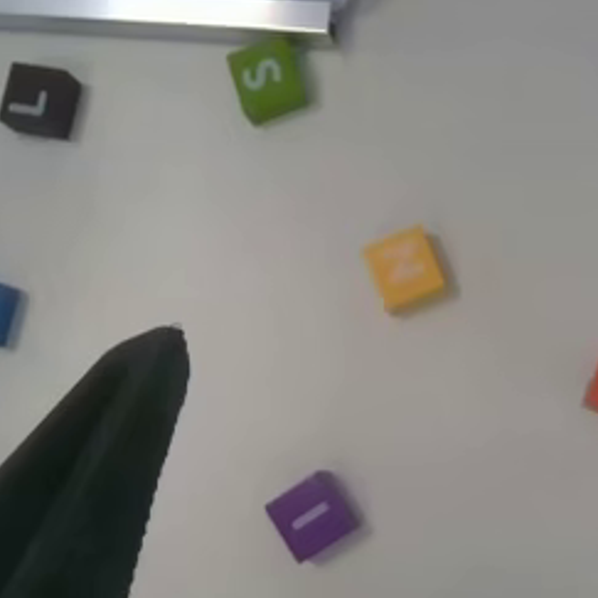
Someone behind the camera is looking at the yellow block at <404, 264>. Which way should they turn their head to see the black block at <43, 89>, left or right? Left
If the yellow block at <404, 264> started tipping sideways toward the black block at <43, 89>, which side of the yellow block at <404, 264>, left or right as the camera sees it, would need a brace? Left
